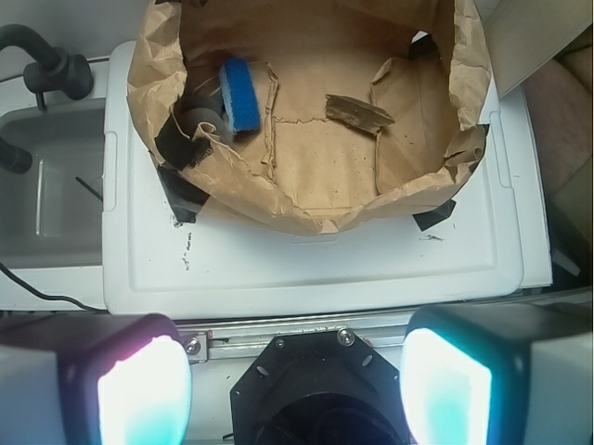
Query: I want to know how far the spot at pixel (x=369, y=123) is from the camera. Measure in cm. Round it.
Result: Estimated at 28 cm.
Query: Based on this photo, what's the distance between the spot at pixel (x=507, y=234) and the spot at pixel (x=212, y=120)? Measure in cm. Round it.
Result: Close to 29 cm.
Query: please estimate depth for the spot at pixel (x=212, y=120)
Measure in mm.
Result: Somewhere near 260 mm.
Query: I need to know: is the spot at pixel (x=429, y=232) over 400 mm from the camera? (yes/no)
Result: No
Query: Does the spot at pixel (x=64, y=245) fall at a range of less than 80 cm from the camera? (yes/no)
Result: Yes
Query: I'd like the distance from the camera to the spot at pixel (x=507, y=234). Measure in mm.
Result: It's about 276 mm away.
